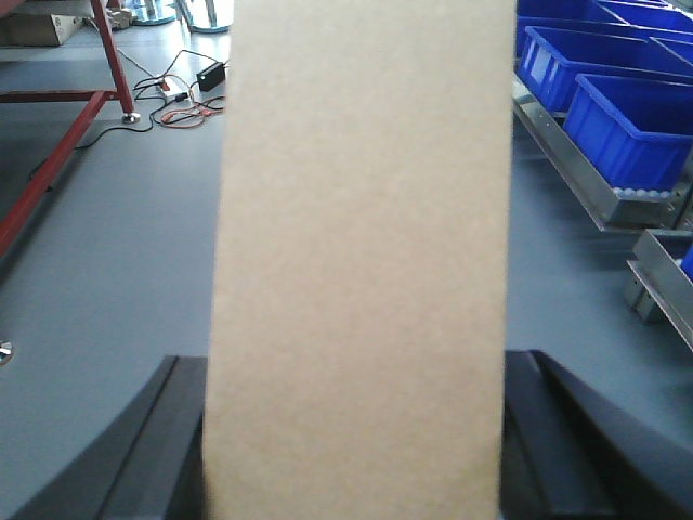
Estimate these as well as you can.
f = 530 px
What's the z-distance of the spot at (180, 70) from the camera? In this image, the depth of the spot at (180, 70) is roughly 310.3 centimeters.
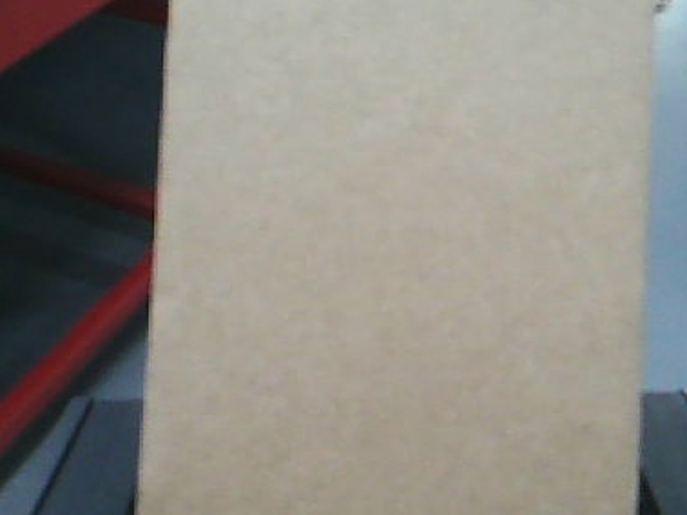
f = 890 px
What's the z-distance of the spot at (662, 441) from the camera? In this image, the depth of the spot at (662, 441) is roughly 11.1 centimeters.
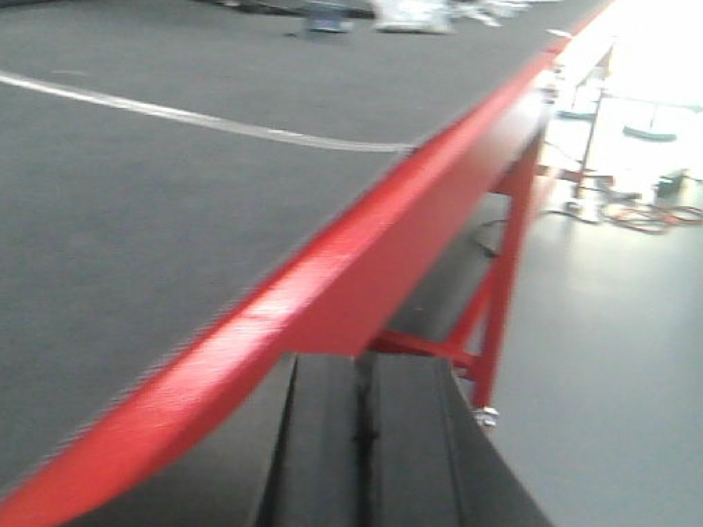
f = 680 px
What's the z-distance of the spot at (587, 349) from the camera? In this image, the depth of the spot at (587, 349) is roughly 177.6 centimeters.
